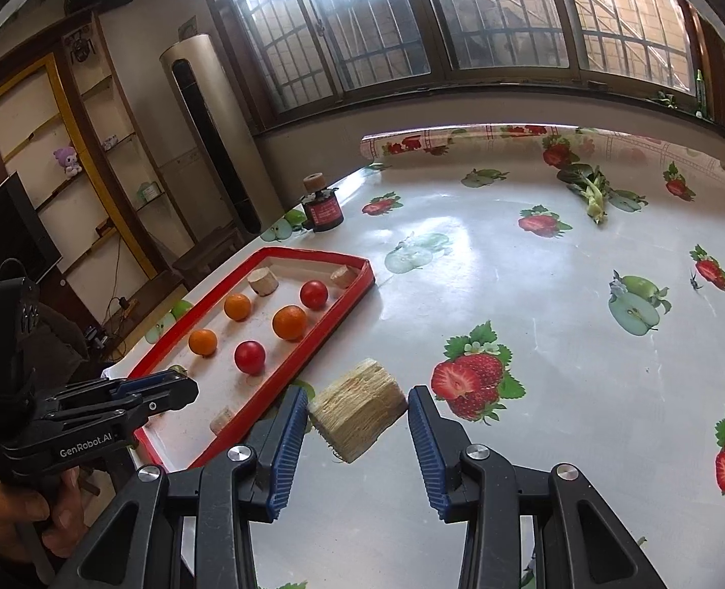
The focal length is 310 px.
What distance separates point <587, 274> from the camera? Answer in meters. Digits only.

0.271

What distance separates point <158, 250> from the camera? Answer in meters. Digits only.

1.775

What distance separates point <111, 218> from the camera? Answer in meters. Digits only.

1.465

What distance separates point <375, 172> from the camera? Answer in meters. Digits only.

0.669

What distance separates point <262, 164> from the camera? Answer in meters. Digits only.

1.956

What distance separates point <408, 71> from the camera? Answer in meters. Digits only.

1.352

